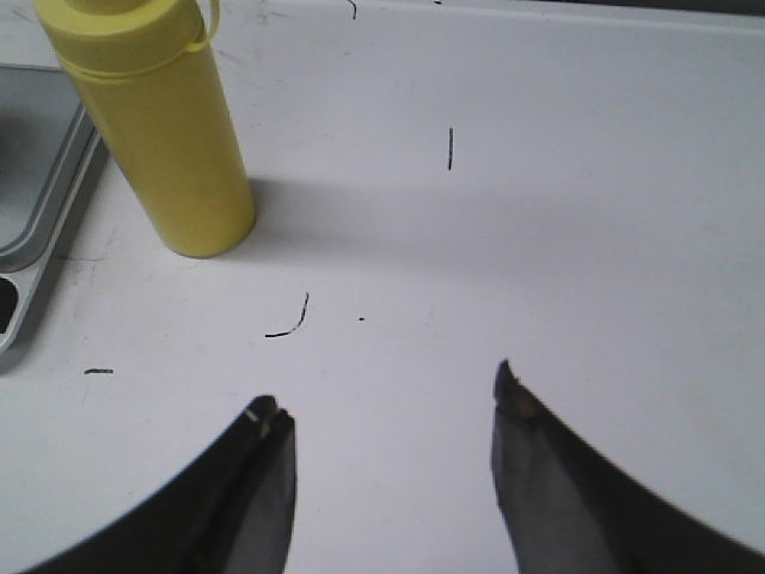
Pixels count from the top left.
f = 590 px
Q1. Need the left-right offset of the scale at 49,136 wrt the fingertips.
(A) left: 20.5 cm
(B) right: 20.5 cm
A1. A

Q2. How far vertically does the scale at 49,136 sit from the gripper's forward line, in the gripper's own frame?
(A) down: 2.2 cm
(B) up: 2.2 cm
A2. B

Q3. How far must the fingertips go to be at the bottle at 136,56?
(A) 10.3 cm
(B) 19.6 cm
A3. B

Q4. Along the approach direction, how far is the scale at 49,136 past the fingertips?
(A) 16.4 cm
(B) 10.1 cm
(C) 43.7 cm
(D) 26.8 cm
A4. D

